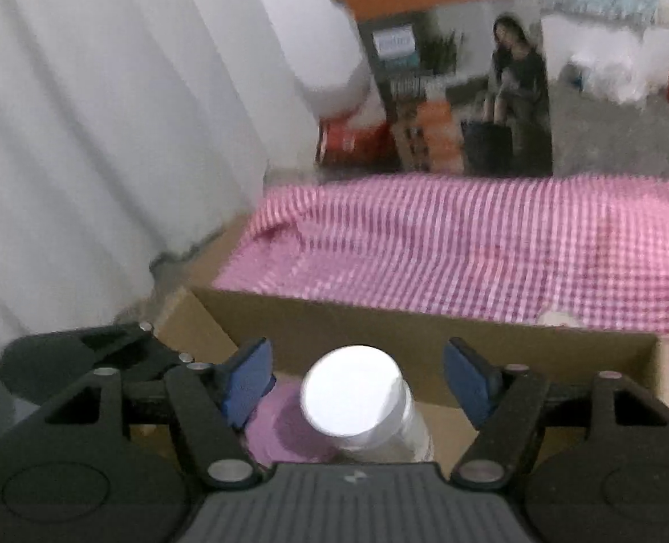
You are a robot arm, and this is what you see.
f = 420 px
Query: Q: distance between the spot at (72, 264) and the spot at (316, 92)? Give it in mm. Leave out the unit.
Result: 991
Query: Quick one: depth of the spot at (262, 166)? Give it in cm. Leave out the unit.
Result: 155.8
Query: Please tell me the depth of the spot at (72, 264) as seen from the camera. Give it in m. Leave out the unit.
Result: 1.083
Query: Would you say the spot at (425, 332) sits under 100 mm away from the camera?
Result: no
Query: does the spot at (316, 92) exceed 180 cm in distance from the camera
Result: no
